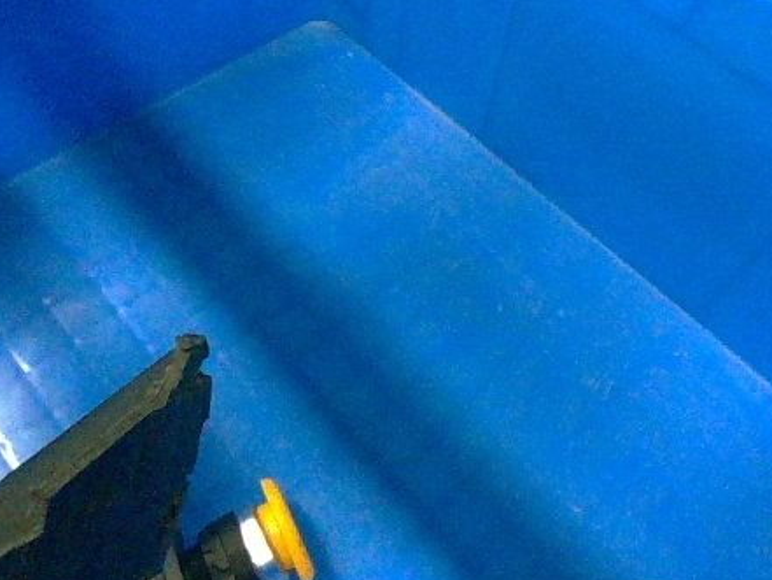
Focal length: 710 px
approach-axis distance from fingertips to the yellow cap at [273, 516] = 0.08 m
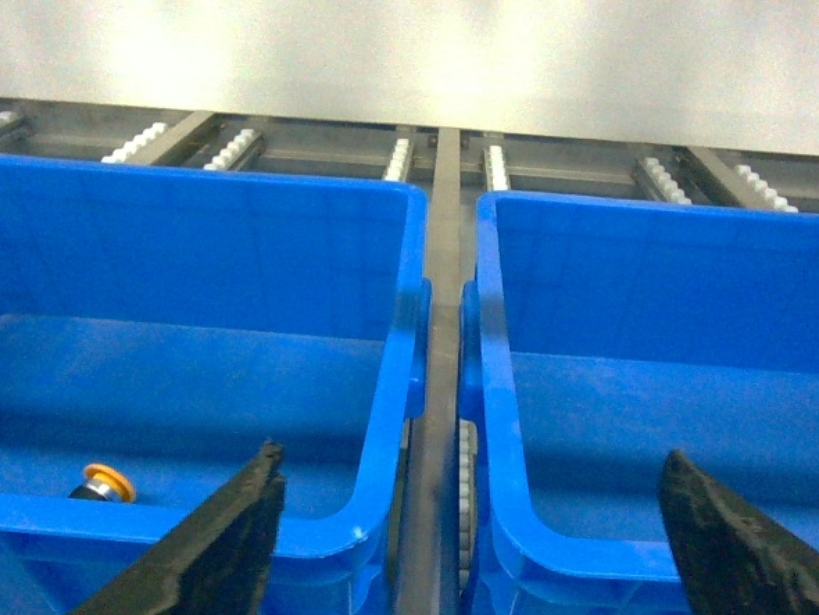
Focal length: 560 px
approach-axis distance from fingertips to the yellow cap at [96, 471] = 0.20 m
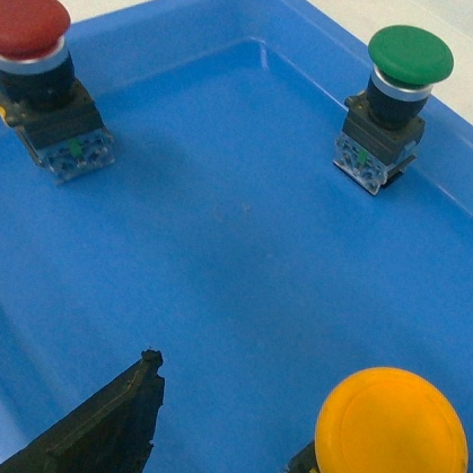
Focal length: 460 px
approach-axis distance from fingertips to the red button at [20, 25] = 0.11 m
